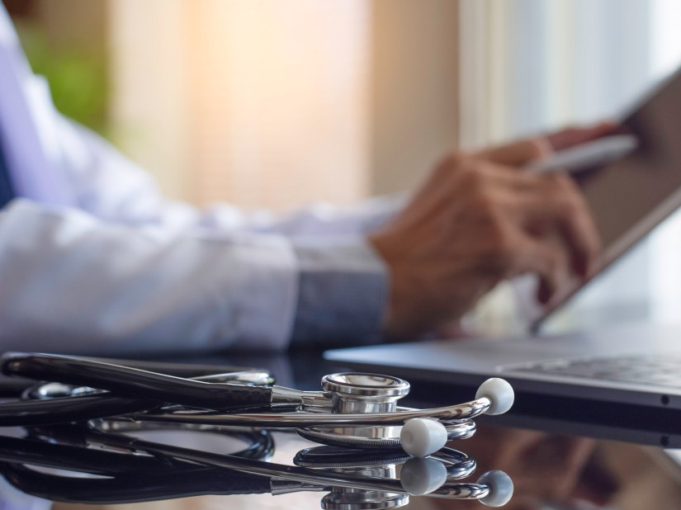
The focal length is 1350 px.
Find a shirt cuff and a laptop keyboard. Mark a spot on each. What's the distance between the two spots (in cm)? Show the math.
Shirt cuff: at (338, 291), depth ~ 94.5 cm
Laptop keyboard: at (645, 368), depth ~ 71.0 cm
Gap in the image plane ~ 18.1 cm
Depth gap = 94.5 - 71.0 = 23.5 cm
Distance = sqrt(gap in the image plane**2 + depth gap**2) = sqrt(18.1**2 + 23.5**2) = 29.7 cm
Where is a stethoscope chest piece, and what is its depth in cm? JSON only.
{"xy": [364, 392], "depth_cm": 54.6}
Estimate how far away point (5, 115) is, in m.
1.093
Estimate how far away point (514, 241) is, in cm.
99.1
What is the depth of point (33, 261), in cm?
84.5
